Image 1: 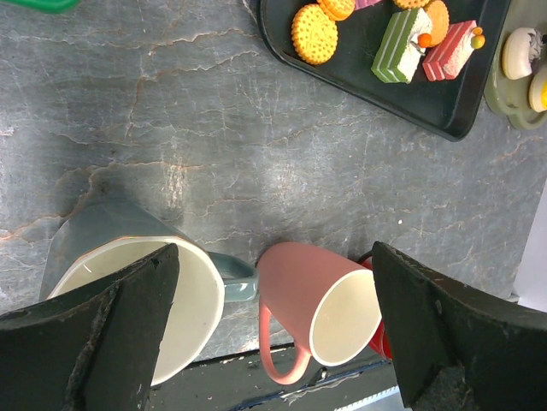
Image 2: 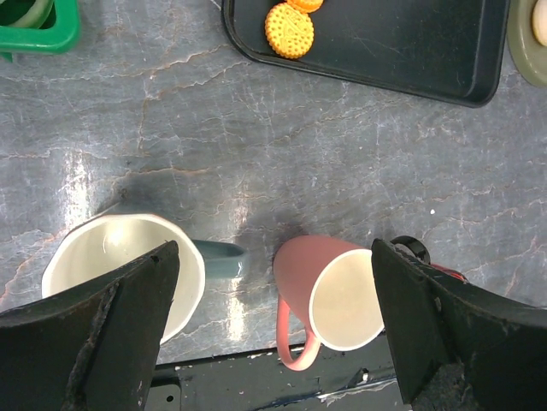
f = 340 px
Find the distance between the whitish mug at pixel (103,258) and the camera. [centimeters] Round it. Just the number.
28
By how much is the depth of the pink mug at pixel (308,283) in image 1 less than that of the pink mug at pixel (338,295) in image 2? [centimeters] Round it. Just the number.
4
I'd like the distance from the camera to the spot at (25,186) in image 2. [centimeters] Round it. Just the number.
25
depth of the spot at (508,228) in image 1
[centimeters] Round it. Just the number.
65
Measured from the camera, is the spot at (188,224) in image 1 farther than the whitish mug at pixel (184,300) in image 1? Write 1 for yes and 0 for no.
1
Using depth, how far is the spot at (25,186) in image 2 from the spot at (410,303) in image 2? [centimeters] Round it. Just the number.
28
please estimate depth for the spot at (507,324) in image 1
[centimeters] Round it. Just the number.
6
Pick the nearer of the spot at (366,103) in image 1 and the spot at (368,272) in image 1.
spot at (368,272) in image 1
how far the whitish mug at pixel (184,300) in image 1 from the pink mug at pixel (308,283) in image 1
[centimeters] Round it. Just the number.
10
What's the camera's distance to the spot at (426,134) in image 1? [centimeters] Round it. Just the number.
43
